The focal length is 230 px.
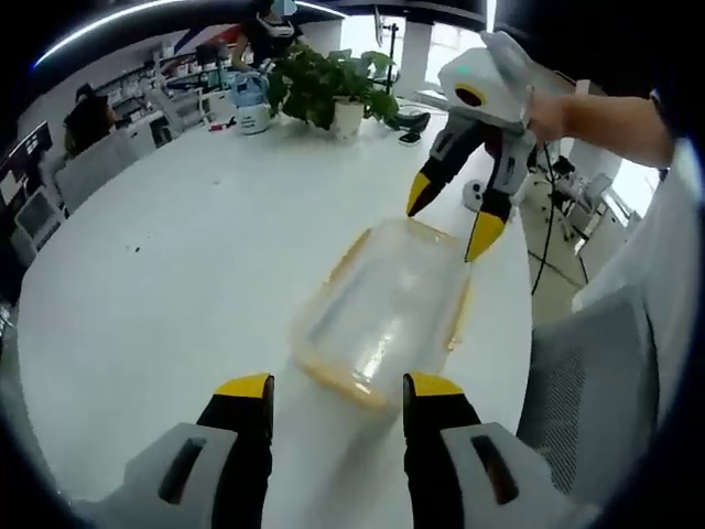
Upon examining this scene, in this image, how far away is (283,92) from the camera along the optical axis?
0.444 metres

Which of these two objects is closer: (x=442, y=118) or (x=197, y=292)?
(x=197, y=292)

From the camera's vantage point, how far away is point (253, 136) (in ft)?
1.966

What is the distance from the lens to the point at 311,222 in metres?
0.339

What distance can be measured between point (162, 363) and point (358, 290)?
9.66 inches

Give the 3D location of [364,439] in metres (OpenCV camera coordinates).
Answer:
(0.014, 0.151, 0.164)

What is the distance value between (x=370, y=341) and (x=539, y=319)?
158.7cm

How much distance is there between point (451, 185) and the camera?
470 mm

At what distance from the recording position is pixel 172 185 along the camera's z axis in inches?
15.92

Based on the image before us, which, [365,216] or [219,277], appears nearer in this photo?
[219,277]

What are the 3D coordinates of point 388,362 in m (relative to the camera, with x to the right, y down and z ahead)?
(0.040, 0.093, 0.215)

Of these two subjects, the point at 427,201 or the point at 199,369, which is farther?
the point at 427,201

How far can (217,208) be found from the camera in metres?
0.348

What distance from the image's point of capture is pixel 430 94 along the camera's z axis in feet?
8.347

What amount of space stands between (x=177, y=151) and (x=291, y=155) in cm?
45.7

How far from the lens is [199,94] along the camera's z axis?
1.632 m

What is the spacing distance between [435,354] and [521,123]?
9.35 inches

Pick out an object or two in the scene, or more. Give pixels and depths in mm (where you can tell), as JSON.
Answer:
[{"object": "round white counter", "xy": [164, 255], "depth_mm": 273}, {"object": "blue-capped jug", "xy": [250, 105], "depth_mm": 542}, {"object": "grey mesh chair", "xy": [588, 386]}, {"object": "clear plastic food container", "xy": [380, 314]}, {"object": "potted plant", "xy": [331, 88], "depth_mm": 442}]
